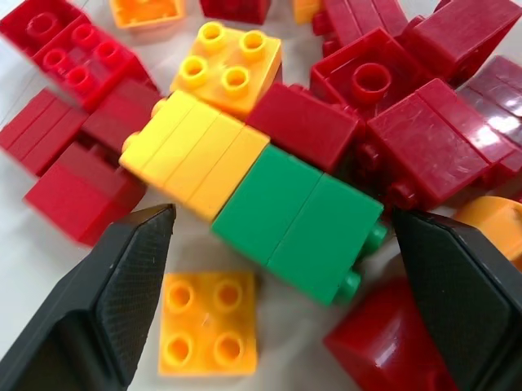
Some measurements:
### For my lab report, what is the width of the green block at (298, 221)?
1.9 cm.

### Report the point-to-point distance between the yellow brick at (196, 163) and the small orange brick at (208, 334).
5.2 cm.

### So how long's the green block at (298, 221)?
3.1 cm.

